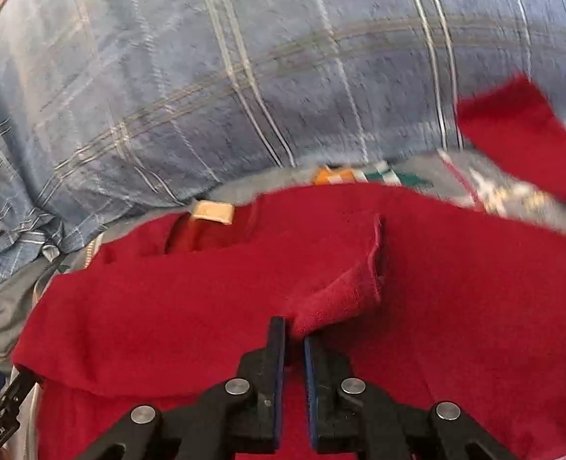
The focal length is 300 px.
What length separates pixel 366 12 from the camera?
17.0 cm

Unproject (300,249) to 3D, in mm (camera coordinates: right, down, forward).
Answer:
(9, 10, 152)

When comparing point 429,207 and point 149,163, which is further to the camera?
point 149,163

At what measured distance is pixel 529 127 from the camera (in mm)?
162

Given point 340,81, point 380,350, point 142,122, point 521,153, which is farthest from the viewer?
point 142,122

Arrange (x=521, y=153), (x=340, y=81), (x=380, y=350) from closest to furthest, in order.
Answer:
(x=380, y=350)
(x=521, y=153)
(x=340, y=81)

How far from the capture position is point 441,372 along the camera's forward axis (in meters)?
0.10

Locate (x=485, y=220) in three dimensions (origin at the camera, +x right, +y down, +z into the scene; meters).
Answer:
(0.096, -0.006, 0.123)

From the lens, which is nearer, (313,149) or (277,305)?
(277,305)

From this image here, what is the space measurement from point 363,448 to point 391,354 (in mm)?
64

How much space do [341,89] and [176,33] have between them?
14.7 centimetres

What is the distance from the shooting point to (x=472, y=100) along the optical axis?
0.19 m

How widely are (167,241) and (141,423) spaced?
0.653ft

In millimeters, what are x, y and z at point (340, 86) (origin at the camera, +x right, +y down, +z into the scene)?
(42, -108, 208)

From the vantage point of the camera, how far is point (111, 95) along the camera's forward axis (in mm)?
248

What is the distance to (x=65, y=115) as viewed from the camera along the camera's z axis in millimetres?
270

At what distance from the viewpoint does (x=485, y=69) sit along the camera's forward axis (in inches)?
6.63

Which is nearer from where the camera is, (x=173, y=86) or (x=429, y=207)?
(x=429, y=207)

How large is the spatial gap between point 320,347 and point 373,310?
38 mm

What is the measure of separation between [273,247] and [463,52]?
0.641 ft

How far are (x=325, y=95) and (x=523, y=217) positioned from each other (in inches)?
6.33

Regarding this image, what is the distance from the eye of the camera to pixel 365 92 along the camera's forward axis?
0.677ft

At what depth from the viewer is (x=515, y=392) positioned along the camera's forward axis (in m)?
0.08
